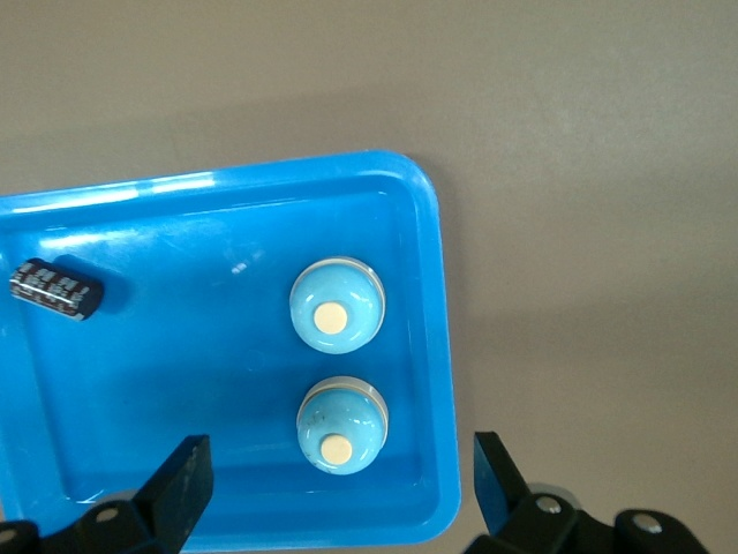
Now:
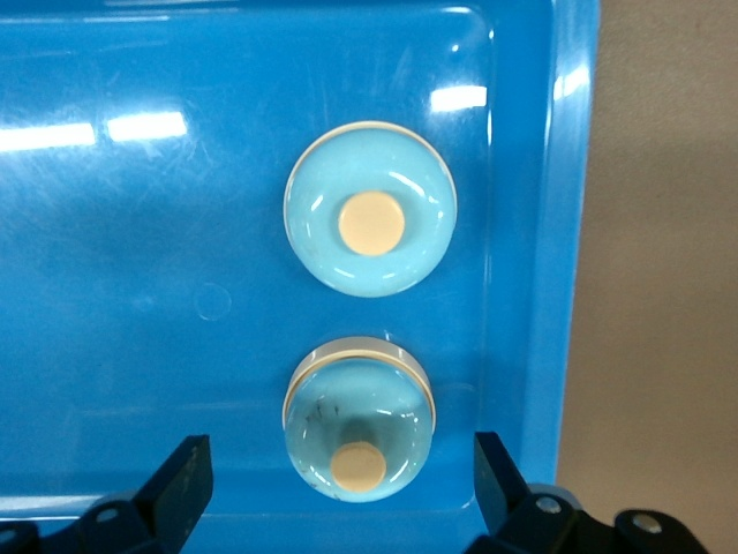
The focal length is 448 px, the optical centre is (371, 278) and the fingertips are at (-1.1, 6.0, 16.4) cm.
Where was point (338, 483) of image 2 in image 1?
[325, 459]
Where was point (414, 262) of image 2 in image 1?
[357, 335]
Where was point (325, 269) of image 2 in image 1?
[313, 341]
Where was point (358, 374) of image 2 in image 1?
[336, 397]
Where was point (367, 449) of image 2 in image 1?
[340, 440]
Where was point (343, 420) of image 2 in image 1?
[327, 424]
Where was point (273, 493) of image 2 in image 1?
[295, 477]
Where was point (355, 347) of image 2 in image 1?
[335, 382]
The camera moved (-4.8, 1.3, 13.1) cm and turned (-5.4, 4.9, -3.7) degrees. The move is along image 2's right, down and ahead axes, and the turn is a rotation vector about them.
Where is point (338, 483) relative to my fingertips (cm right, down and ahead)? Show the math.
Same point in image 1: (325, 459)
Lens distortion: small
With the camera's turn undone = (325, 459) rotated by (5.4, -4.9, 3.7) degrees = (278, 409)
Shift in y = 409 - 483 = -74 px
Pixels from centre = 409 - 278 = 131 px
Depth = (focal length * move down - pixels from centre * move ahead) / shift = (448 * 1.3 - 131 * 13.1) / (-74) = (582.4 - 1716.1) / (-74) = -1133.7 / (-74) = 15.3 cm
Right of the camera = (x - centre x) * depth / focal length = (338 - 371) * 15.3 / 448 = -1.1 cm
Down from the camera = (y - centre y) * depth / focal length = (483 - 278) * 15.3 / 448 = 7.0 cm
From the fingertips = (right, down, depth) - fingertips = (-1.1, 7.0, 15.3) - (-1.1, 6.0, 16.4) = (0.0, 1.0, -1.1) cm
Between the fingers? yes
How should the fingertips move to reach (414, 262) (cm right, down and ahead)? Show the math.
Same point in image 1: (357, 335)
Lens distortion: small
With the camera's turn undone = (357, 335) rotated by (5.4, -4.9, 3.7) degrees = (316, 290)
Shift in x = 316 - 414 = -98 px
Pixels from centre = 316 - 371 = -55 px
Depth = (focal length * move right - pixels from centre * move ahead) / shift = (448 * (-4.8) - (-55) * 13.1) / (-98) = (-2150.4 - (-720.5)) / (-98) = -1429.9 / (-98) = 14.6 cm
Right of the camera = (x - centre x) * depth / focal length = (414 - 371) * 14.6 / 448 = 1.4 cm
Down from the camera = (y - centre y) * depth / focal length = (262 - 278) * 14.6 / 448 = -0.5 cm
From the fingertips = (right, down, depth) - fingertips = (1.4, -0.5, 14.6) - (-1.1, 6.0, 16.4) = (2.5, -6.5, -1.8) cm
Between the fingers? no
